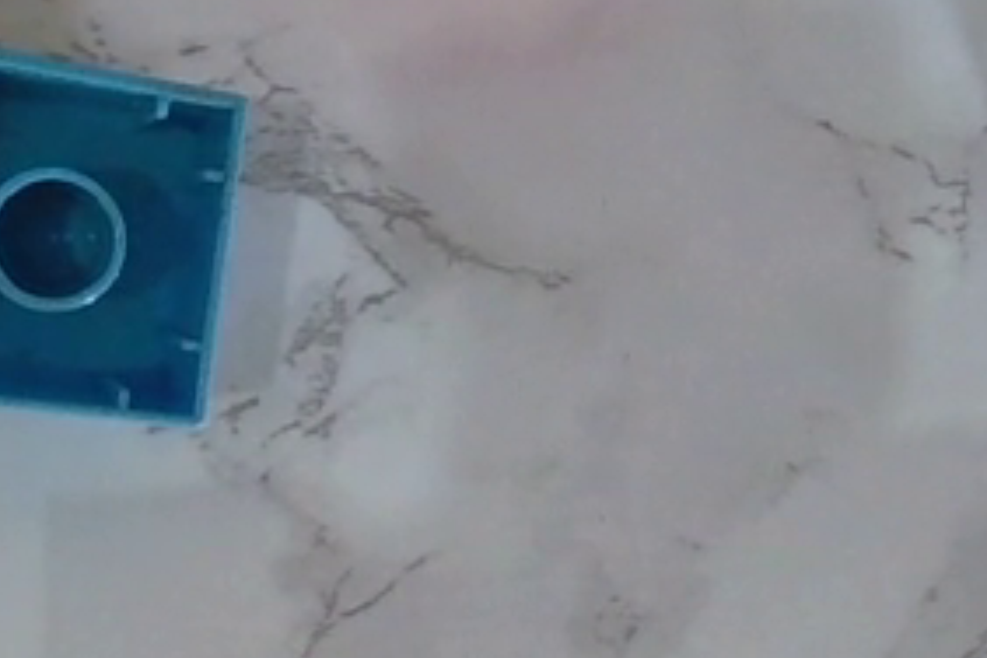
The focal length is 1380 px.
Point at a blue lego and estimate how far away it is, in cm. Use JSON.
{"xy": [54, 201], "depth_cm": 12.7}
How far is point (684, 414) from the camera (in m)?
0.175
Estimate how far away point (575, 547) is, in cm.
17.1
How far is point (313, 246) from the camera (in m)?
0.155
